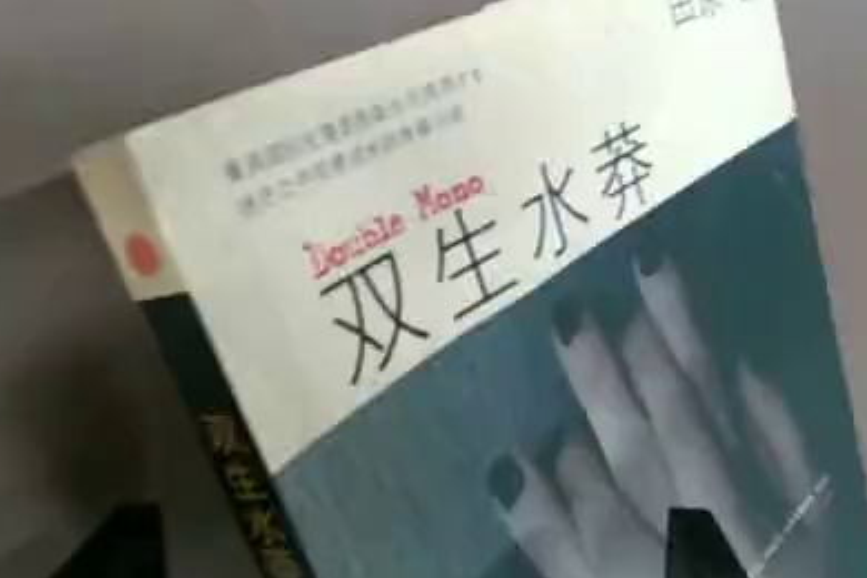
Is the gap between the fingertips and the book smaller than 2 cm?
No
